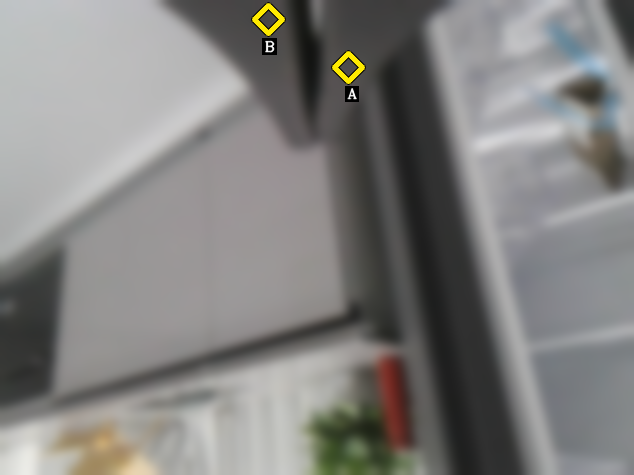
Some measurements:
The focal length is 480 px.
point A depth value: 8 centimeters
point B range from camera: 7 centimeters
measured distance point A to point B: 2 centimeters
